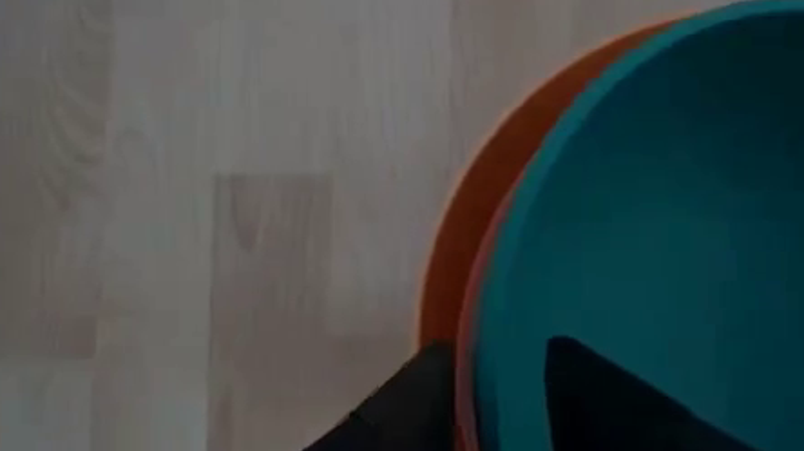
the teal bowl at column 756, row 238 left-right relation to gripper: Right
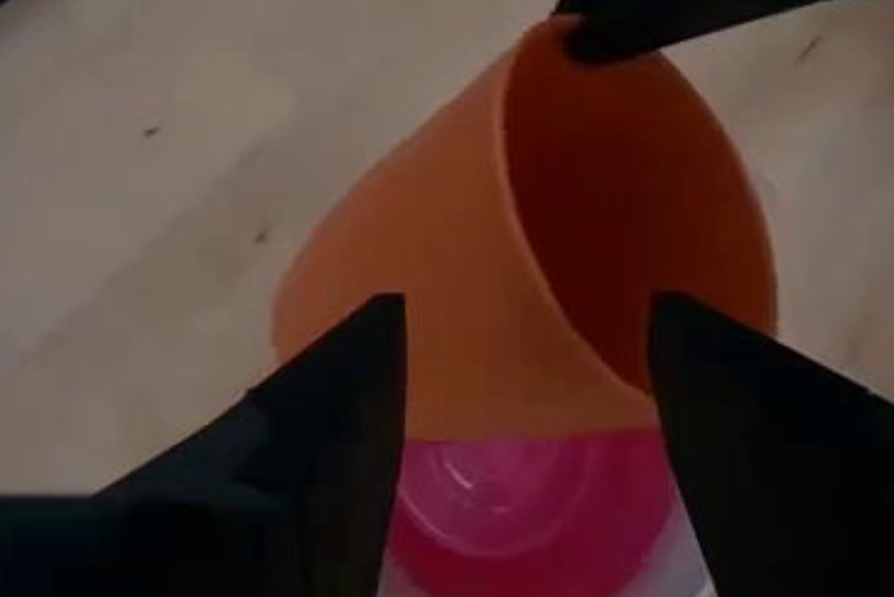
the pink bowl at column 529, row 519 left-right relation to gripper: Right
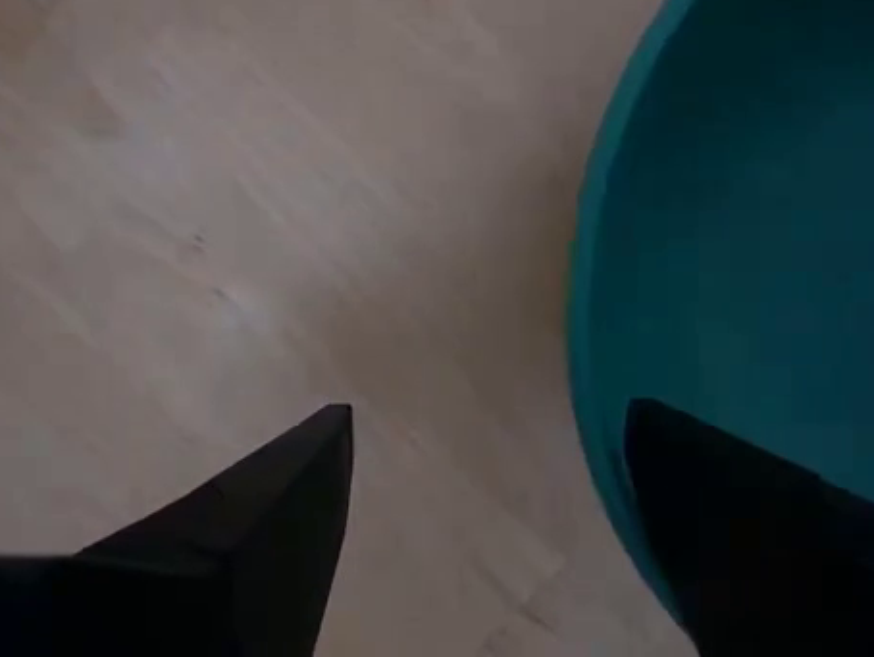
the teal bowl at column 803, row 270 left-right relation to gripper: Right
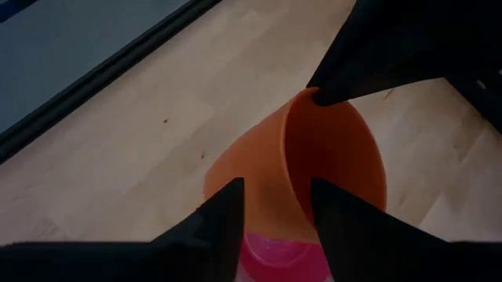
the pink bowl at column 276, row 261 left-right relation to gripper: Right
